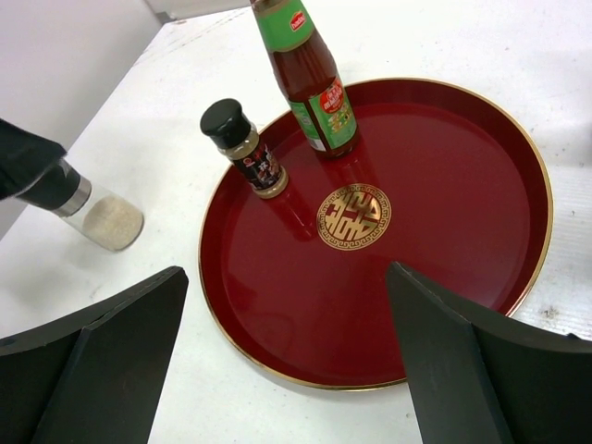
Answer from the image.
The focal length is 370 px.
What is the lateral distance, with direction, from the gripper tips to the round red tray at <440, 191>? That's 12.9 cm to the right.
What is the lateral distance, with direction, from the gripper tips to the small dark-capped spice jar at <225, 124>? That's 5.4 cm to the left.
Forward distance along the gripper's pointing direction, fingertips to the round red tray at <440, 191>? About 14.1 cm along the axis.
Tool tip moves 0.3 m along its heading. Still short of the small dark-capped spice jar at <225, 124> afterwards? No
